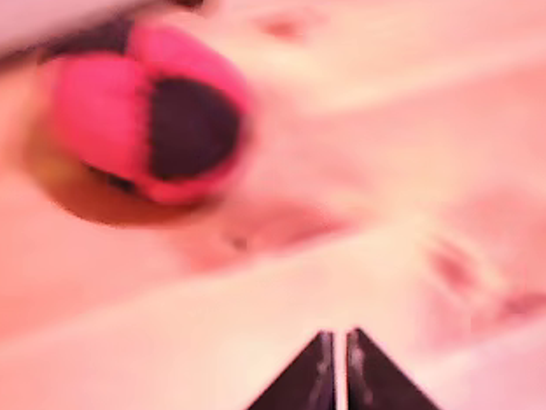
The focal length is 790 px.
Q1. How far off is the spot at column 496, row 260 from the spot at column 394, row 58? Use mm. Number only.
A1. 88

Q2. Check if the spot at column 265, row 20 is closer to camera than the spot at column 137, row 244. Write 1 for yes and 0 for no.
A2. 0

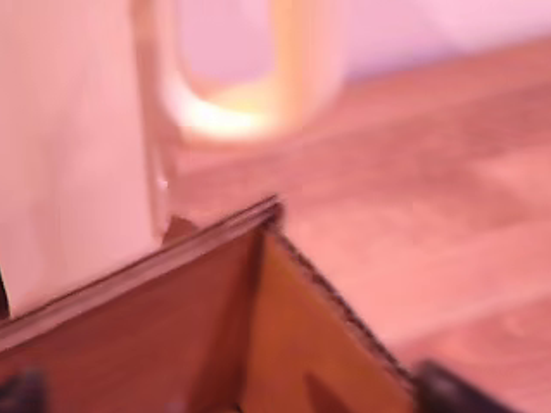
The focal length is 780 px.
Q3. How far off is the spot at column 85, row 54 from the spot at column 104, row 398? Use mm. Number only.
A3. 110

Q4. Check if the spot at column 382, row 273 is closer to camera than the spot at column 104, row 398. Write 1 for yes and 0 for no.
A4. 0

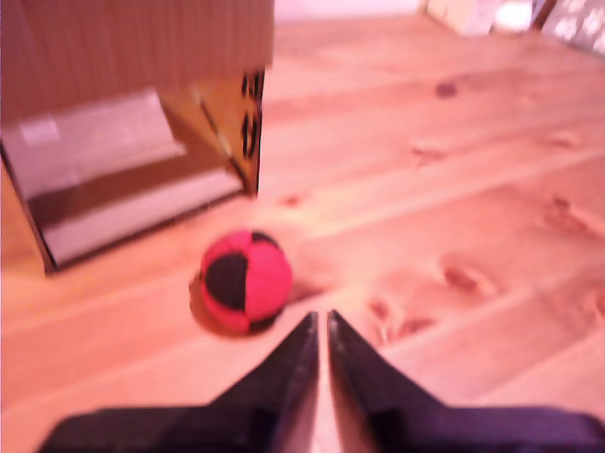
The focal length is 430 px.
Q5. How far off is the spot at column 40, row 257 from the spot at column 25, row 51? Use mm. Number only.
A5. 139

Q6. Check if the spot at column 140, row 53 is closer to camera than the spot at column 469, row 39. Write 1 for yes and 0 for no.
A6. 1

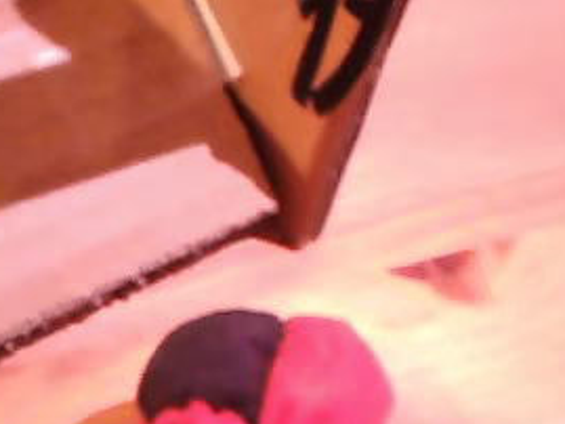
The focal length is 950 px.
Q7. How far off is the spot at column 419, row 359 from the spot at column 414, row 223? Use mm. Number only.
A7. 31

